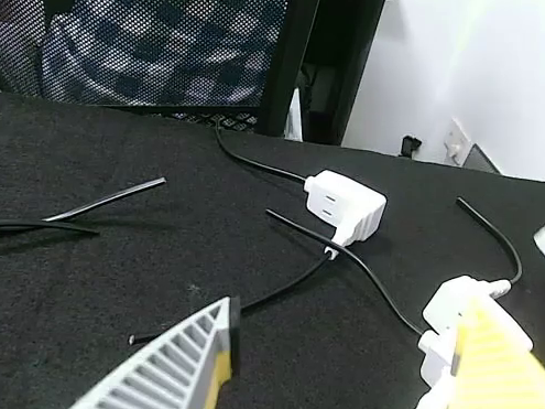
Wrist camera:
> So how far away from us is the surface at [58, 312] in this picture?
23.4 cm
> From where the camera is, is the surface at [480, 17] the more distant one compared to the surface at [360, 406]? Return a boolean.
True
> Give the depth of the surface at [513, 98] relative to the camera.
126.0 cm
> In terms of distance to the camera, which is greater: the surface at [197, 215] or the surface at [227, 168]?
The surface at [227, 168]
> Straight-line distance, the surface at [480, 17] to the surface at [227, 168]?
135.8 cm
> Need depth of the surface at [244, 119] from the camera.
62.7 cm
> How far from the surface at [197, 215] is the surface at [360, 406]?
15.2 cm
